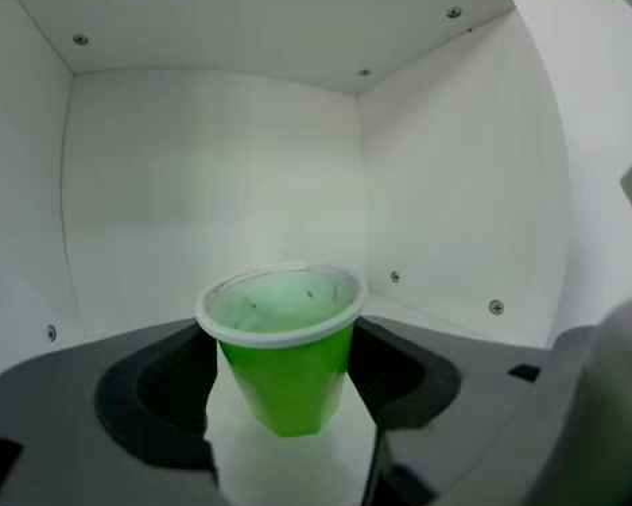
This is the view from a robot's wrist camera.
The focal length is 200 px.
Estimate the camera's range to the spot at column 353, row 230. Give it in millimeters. Maybe 295 millimeters.
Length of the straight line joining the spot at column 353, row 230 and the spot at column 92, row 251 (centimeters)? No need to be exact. Roughly 32 centimeters.
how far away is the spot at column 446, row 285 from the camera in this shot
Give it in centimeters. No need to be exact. Somewhere near 22 centimeters.
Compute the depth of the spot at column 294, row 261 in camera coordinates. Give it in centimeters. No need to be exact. It's roughly 26 centimeters from the lens.
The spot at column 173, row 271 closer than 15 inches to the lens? Yep
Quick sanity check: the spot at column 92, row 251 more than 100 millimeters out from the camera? Yep
